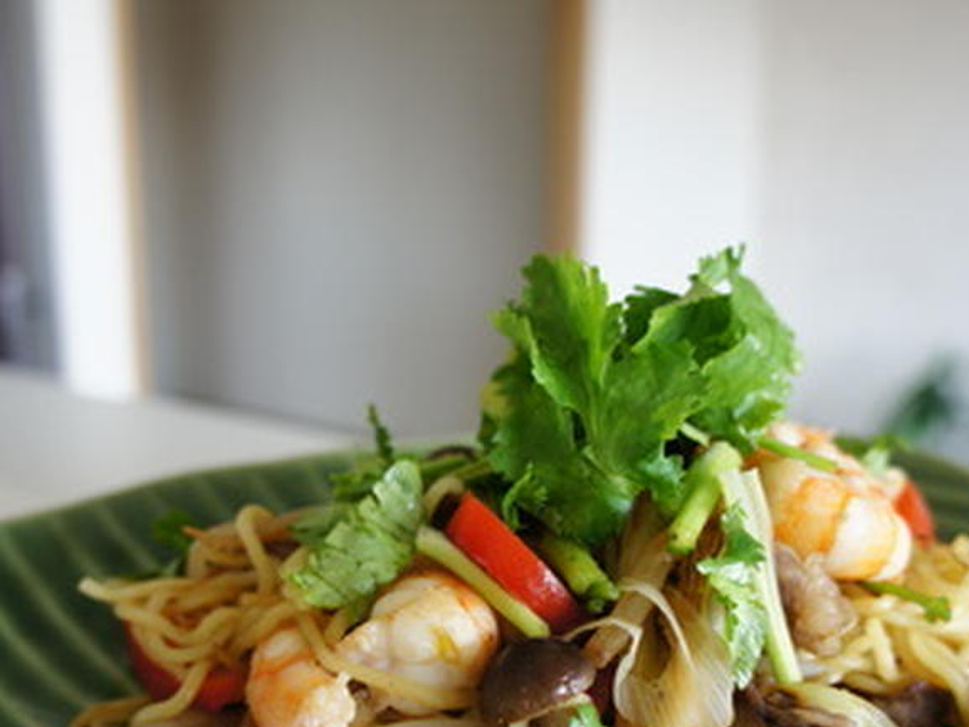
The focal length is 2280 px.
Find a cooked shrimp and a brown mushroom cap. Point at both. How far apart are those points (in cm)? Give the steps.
Cooked shrimp: pixel (425, 635), depth ≈ 46.4 cm
Brown mushroom cap: pixel (534, 679), depth ≈ 45.0 cm
Difference in the image plane ≈ 2.4 cm
Depth difference = 46.4 - 45.0 = 1.4 cm
Total distance = sqrt(difference in the image plane^2 + depth difference^2) = sqrt(2.4^2 + 1.4^2) = 2.8 cm
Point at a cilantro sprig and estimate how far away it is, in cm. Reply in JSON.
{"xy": [625, 387], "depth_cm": 47.0}
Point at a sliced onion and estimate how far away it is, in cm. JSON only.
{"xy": [675, 684], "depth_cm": 46.2}
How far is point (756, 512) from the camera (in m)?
0.486
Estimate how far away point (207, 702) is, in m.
0.509
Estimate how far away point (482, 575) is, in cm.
47.3
